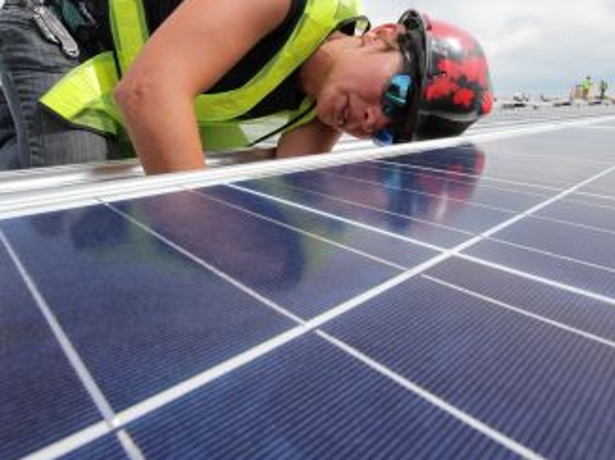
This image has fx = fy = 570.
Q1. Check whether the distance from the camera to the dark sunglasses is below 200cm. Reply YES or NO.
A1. YES.

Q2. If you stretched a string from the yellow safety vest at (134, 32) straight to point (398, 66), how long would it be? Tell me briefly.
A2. That's roughly 46.0cm.

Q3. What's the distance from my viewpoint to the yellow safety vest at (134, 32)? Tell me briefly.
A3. 96.9cm, roughly.

